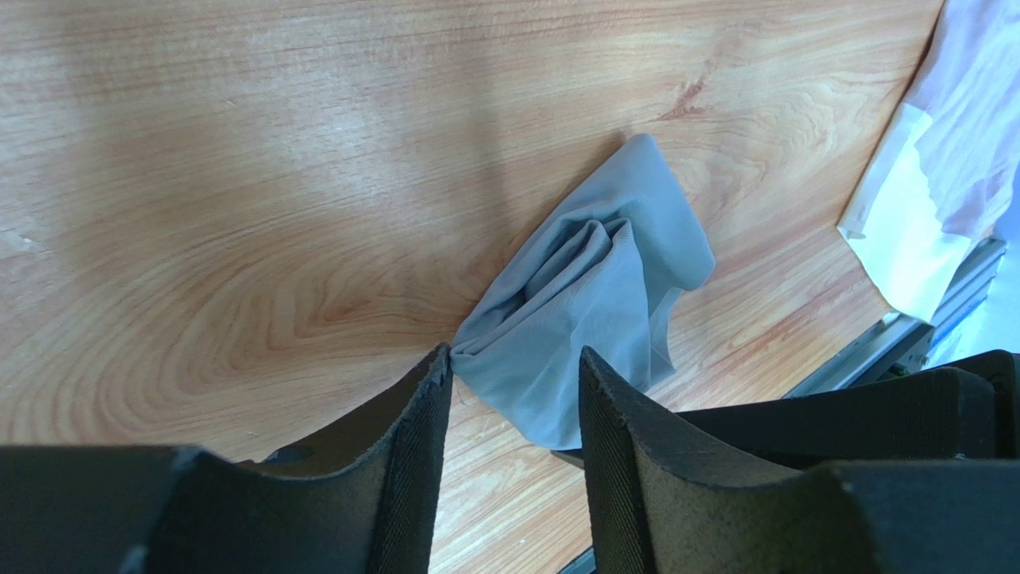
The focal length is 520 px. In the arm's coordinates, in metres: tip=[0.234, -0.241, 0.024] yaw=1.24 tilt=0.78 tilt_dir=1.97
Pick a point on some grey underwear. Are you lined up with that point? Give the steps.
Grey underwear: pixel (586, 299)
Going straight down, the gripper lands at: (514, 357)
Error right in the picture: about 0.021 m
Error up in the picture: about 0.016 m
Picture right, in the arm's axes = (cos(yaw), sin(yaw)) = (cos(1.24), sin(1.24)) = (0.325, 0.946)
Picture up, in the arm's axes = (-sin(yaw), cos(yaw)) = (-0.946, 0.325)
Move = error right * picture right + error up * picture up = 0.021 * (0.325, 0.946) + 0.016 * (-0.946, 0.325) = (-0.008, 0.025) m
Target = tip + move = (0.234, -0.241) + (-0.008, 0.025) = (0.226, -0.216) m
Length of the move = sqrt((-0.008)^2 + 0.025^2) = 0.026 m
Lined up (within 0.02 m)? 0.026 >= 0.02, so no
